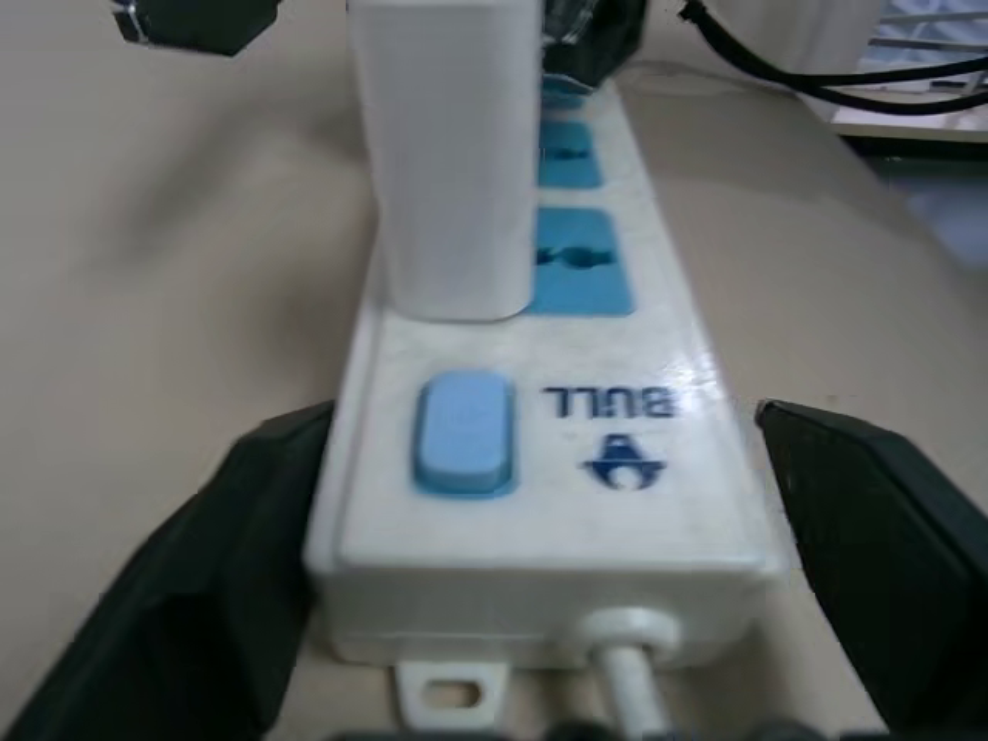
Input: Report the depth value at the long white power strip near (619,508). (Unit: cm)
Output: Seen from the camera, the long white power strip near (619,508) lies at a depth of 7.8 cm.
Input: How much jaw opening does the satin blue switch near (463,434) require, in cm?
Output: To grasp the satin blue switch near (463,434), the gripper must open about 1.3 cm.
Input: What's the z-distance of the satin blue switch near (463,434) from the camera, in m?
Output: In this image, the depth of the satin blue switch near (463,434) is roughly 0.080 m.
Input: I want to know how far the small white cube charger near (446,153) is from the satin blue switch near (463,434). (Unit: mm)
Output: Taking depth into account, the small white cube charger near (446,153) and the satin blue switch near (463,434) are 38 mm apart.
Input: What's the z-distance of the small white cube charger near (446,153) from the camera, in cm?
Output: Measured from the camera, the small white cube charger near (446,153) is 8.2 cm away.
